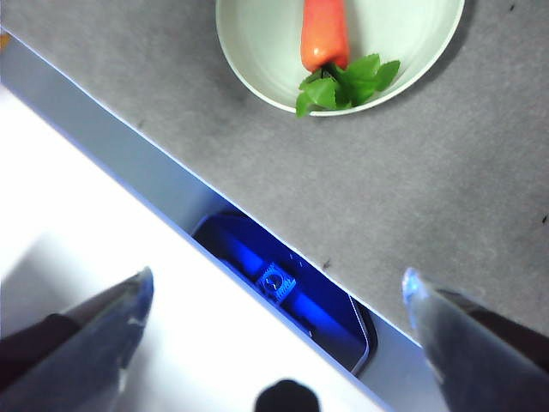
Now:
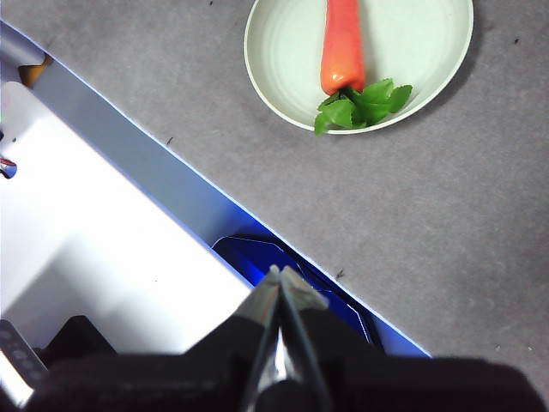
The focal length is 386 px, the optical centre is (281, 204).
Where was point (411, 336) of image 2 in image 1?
[400, 326]
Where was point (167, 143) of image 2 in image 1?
[139, 127]
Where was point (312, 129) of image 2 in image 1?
[293, 110]
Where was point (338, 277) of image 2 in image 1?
[325, 267]
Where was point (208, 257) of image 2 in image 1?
[188, 249]
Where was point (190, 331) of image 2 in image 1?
[172, 326]
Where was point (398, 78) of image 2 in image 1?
[385, 52]
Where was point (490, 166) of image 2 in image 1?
[482, 147]
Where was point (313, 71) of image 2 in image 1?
[293, 44]
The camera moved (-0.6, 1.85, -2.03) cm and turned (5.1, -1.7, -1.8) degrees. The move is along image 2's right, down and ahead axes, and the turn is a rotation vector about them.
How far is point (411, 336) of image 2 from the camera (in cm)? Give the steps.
Same point in image 1: (400, 326)
Lens distortion: small
Corrected for the turn = (400, 326) rotated by (-5.1, 1.7, 1.8) degrees = (412, 370)
Disparity in y = 370 - 336 = 34 px
Pixels from centre = 370 - 204 = 166 px
Depth = (focal length × move down - pixels from centre × move ahead) / disparity = (386 × 1.85 - 166 × (-2.03)) / 34 = (714.1 - (-336.98)) / 34 = 1051.08 / 34 = 30.9 cm
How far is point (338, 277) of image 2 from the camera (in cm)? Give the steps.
Same point in image 1: (325, 267)
Lens distortion: small
Corrected for the turn = (325, 267) rotated by (-5.1, 1.7, 1.8) degrees = (335, 305)
Disparity in y = 305 - 277 = 28 px
Pixels from centre = 305 - 204 = 101 px
Depth = (focal length × move down - pixels from centre × move ahead) / disparity = (386 × 1.85 - 101 × (-2.03)) / 28 = (714.1 - (-205.03)) / 28 = 919.13 / 28 = 32.8 cm
